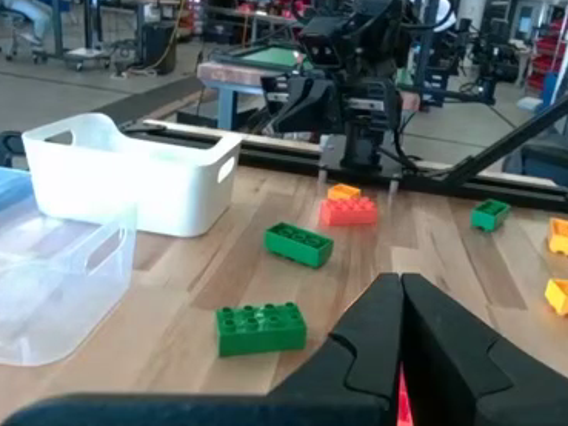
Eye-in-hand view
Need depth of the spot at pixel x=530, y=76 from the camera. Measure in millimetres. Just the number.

3873

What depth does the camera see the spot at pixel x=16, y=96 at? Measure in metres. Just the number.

4.112

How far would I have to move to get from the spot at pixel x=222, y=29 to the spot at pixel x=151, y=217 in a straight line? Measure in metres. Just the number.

4.499

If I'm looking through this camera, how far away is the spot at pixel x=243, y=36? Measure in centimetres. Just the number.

466.1

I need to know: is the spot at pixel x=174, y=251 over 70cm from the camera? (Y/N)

N

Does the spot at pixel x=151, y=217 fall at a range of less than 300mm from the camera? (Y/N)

N

